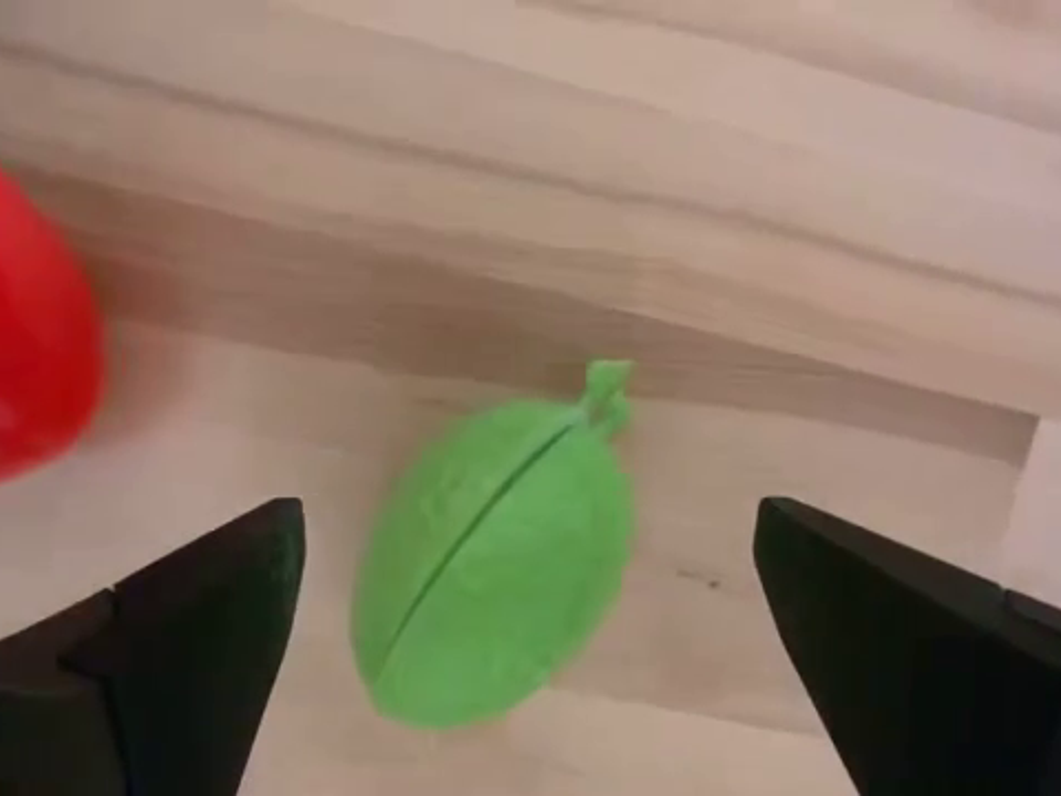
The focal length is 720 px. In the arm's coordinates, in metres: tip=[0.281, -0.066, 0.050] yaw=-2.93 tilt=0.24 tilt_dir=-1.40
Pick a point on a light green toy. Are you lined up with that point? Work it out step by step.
Light green toy: at (502, 538)
Going straight down, the gripper lands at: (532, 489)
Offset right in the picture ~ -0.005 m
Offset up in the picture ~ -0.009 m
Picture right, in the arm's axes = (cos(yaw), sin(yaw)) = (cos(-2.93), sin(-2.93)) = (-0.978, -0.210)
Picture up, in the arm's axes = (-sin(yaw), cos(yaw)) = (0.210, -0.978)
Move = offset right * picture right + offset up * picture up = -0.005 * (-0.978, -0.210) + (-0.009) * (0.210, -0.978) = (0.003, 0.010) m
New position = tip + move = (0.281, -0.066) + (0.003, 0.010) = (0.284, -0.056) m
Length of the move = sqrt(0.003**2 + 0.010**2) = 0.010 m
Lined up (within 0.02 m)? 0.010 < 0.02, so yes
